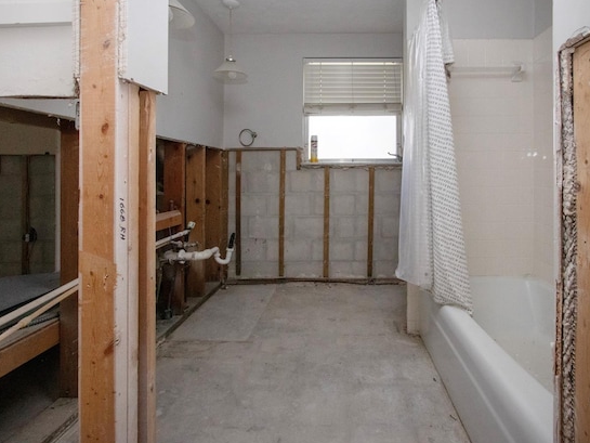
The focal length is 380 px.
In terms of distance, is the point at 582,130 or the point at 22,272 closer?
the point at 582,130

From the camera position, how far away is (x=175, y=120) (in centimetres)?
308

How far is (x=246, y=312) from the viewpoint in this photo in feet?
11.0

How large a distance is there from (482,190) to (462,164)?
0.78ft

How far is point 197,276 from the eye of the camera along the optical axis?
3652 millimetres

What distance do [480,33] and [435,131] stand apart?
3.37 feet

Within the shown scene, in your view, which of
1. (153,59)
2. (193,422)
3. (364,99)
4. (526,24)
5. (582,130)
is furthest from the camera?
(364,99)

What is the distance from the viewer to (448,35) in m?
2.44

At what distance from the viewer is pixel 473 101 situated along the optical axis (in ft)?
9.24

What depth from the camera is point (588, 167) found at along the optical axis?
0.78 m

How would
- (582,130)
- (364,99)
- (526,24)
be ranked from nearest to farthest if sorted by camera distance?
(582,130) → (526,24) → (364,99)

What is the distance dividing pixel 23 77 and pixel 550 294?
3012 millimetres

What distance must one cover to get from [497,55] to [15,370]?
3.75m

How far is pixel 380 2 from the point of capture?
3.59m

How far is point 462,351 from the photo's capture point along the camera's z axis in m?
1.86

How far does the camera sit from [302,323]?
308 cm

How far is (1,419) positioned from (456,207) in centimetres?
263

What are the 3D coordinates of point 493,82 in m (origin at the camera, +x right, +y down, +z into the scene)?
(1.43, -1.00, 2.81)

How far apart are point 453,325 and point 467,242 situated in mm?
992

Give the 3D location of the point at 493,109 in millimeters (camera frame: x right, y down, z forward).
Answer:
(1438, -810, 2817)

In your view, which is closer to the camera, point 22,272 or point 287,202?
point 22,272

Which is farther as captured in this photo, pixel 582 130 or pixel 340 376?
pixel 340 376

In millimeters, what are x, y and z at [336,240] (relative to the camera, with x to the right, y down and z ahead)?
(462, 220, 4338)
